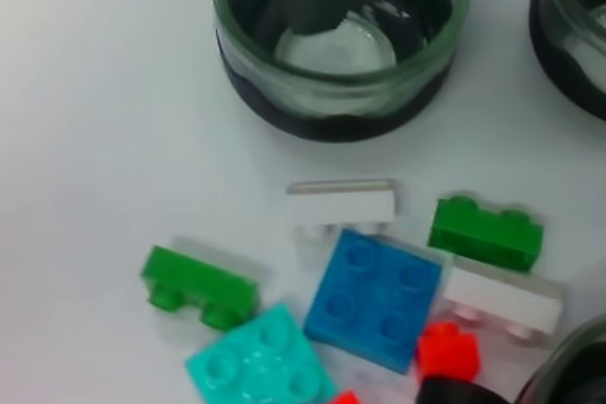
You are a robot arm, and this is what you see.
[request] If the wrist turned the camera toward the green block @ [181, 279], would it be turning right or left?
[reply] left
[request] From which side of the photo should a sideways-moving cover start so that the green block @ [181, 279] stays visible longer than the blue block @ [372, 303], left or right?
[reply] right
